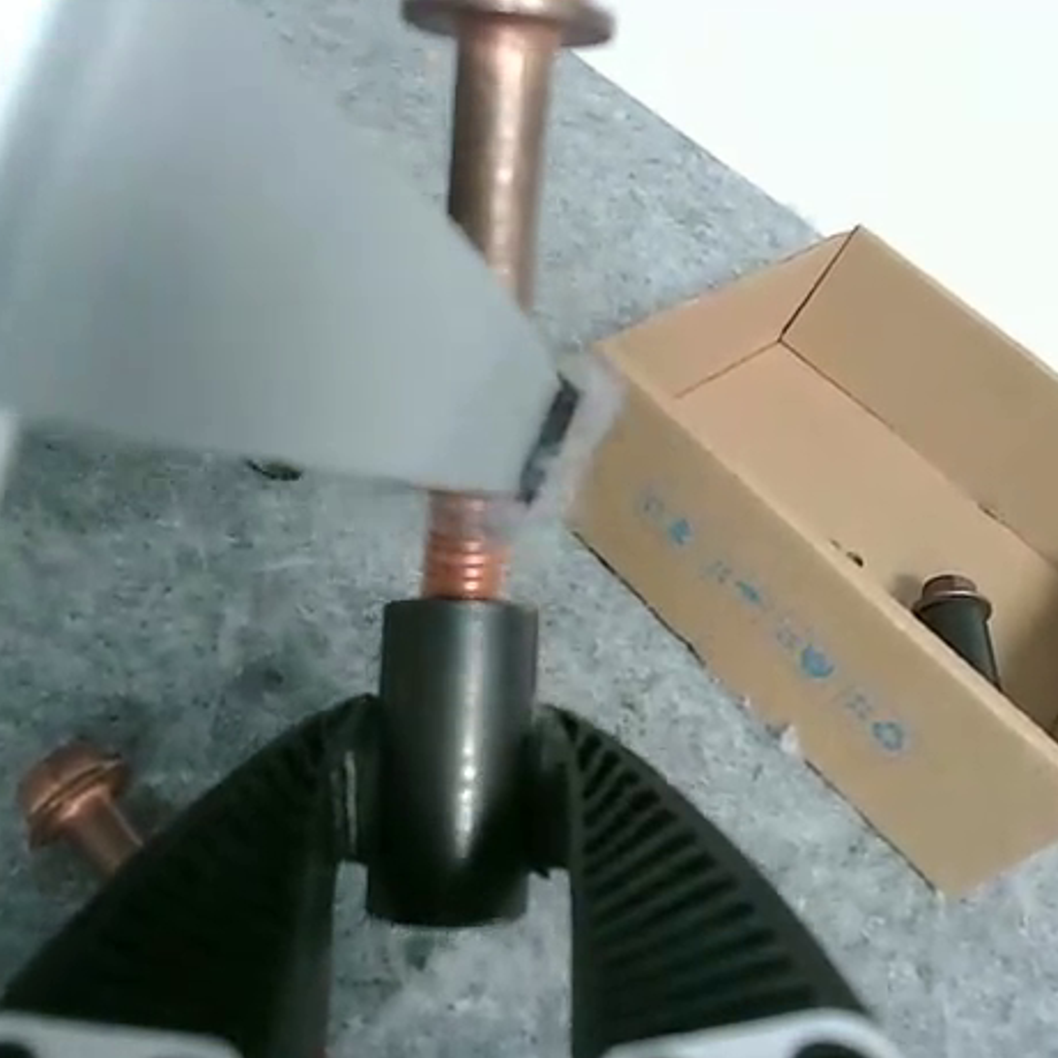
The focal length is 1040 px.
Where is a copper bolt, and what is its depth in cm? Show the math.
Location: (72, 790)
Edge pixels: (21, 780), (130, 823)
Apparent size = sqrt((130 - 21)^2 + (823 - 780)^2) = 117 px
True size: about 1.9 cm
Depth = focal length * true size / apparent size = 1040 * 1.9 / 117 = 16.9 cm
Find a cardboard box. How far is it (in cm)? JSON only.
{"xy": [833, 440], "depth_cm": 34.4}
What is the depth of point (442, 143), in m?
0.391
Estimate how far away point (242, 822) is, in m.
0.100
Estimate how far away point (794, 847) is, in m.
0.234
